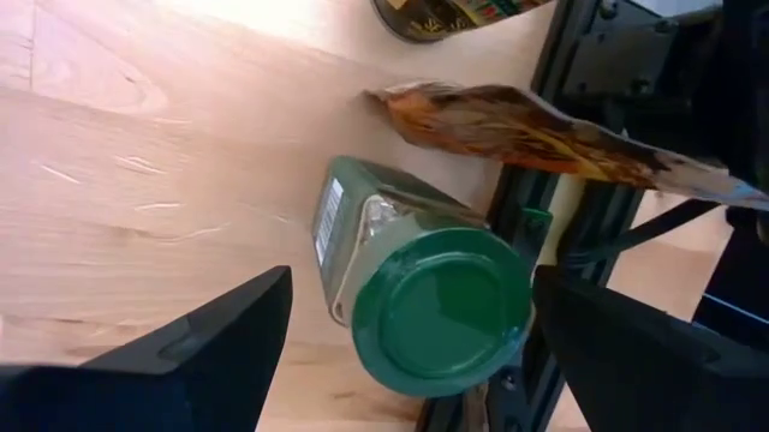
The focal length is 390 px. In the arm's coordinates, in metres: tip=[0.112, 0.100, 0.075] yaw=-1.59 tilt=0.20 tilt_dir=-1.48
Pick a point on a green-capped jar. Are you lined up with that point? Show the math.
Green-capped jar: pixel (421, 288)
Spot straight below the gripper: (421, 281)
Gap right in the image ≈ -0.006 m
Gap up in the image ≈ 0.009 m
Image right, in the arm's axes = (cos(yaw), sin(yaw)) = (cos(-1.59), sin(-1.59)) = (-0.019, -1.000)
Image up, in the arm's axes = (-sin(yaw), cos(yaw)) = (1.000, -0.019)
Move = gap right × image right + gap up × image up = -0.006 × (-0.019, -1.000) + 0.009 × (1.000, -0.019) = (0.009, 0.006) m
Goal = tip + move = (0.112, 0.100) + (0.009, 0.006) = (0.121, 0.106) m
Distance to move = √(0.009² + 0.006²) = 0.011 m
Lined up (within 0.02 m)? 0.011 < 0.02, so yes
